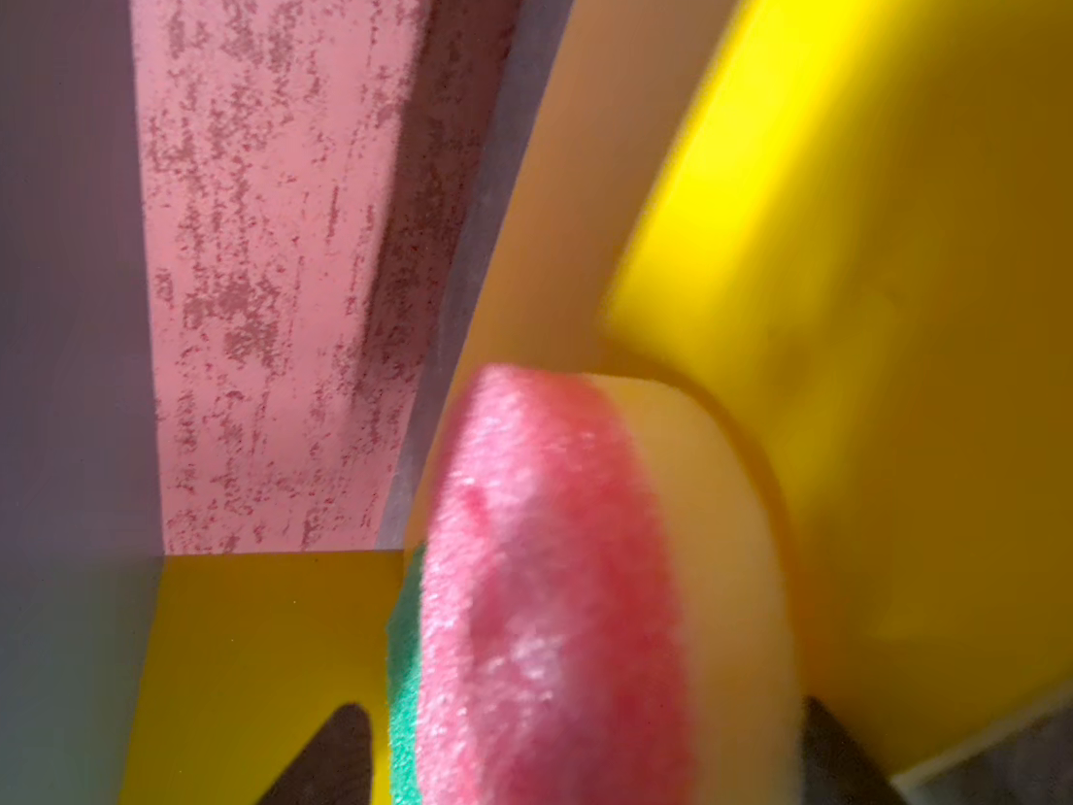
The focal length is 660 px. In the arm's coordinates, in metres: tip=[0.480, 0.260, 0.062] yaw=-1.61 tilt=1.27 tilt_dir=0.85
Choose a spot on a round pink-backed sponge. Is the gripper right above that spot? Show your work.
Round pink-backed sponge: at (549, 653)
Spot straight below the gripper: (559, 733)
Offset right in the image ≈ 0.007 m
Offset up in the image ≈ 0.012 m
Image right, in the arm's axes = (cos(yaw), sin(yaw)) = (cos(-1.61), sin(-1.61)) = (-0.039, -0.999)
Image up, in the arm's axes = (-sin(yaw), cos(yaw)) = (0.999, -0.039)
Move = offset right × image right + offset up × image up = 0.007 × (-0.039, -0.999) + 0.012 × (0.999, -0.039) = (0.012, -0.007) m
Target = tip + move = (0.480, 0.260) + (0.012, -0.007) = (0.492, 0.253) m
Length of the move = √(0.012² + (-0.007)²) = 0.014 m
Lined up (within 0.02 m)? 0.014 < 0.02, so yes
